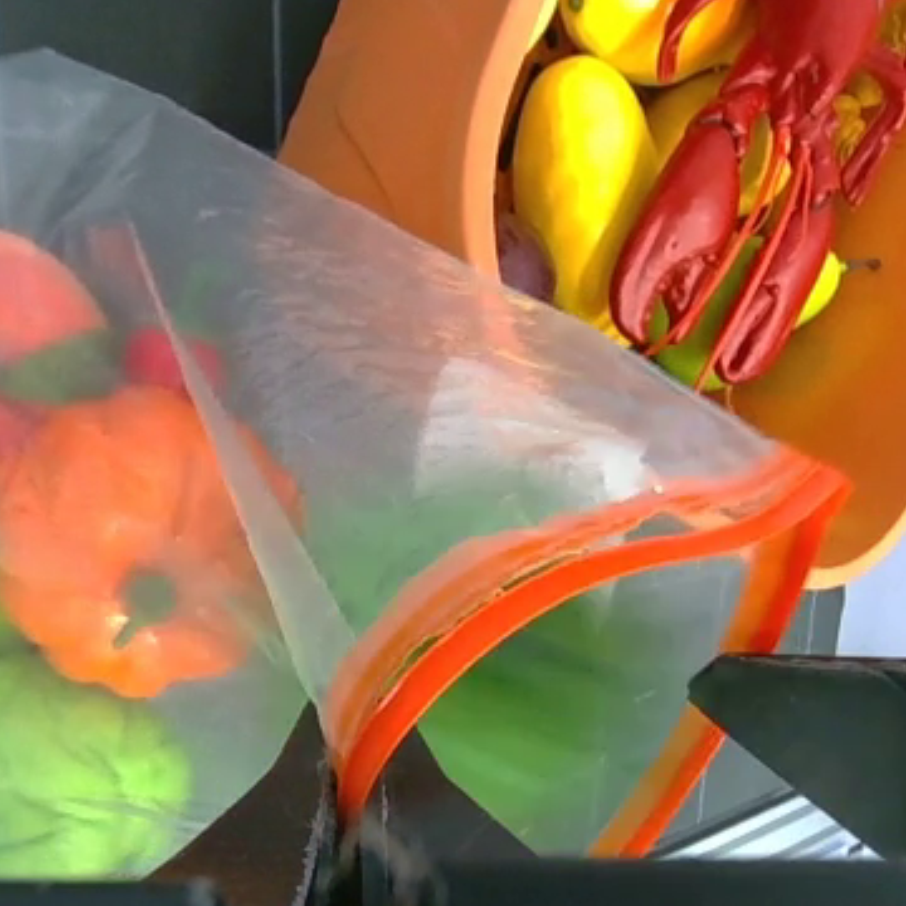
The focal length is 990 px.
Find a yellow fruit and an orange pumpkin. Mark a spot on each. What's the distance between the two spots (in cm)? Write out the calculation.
Yellow fruit: pixel (582, 149), depth: about 38.9 cm
Orange pumpkin: pixel (129, 577), depth: about 27.4 cm
Gap in the image plane: about 22.6 cm
Depth gap = 38.9 - 27.4 = 11.5 cm
Straight-line distance = sqrt(gap in the image plane^2 + depth gap^2) = sqrt(22.6^2 + 11.5^2) = 25.4 cm
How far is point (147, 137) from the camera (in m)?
0.357
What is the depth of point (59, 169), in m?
0.346
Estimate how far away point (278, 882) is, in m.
0.078
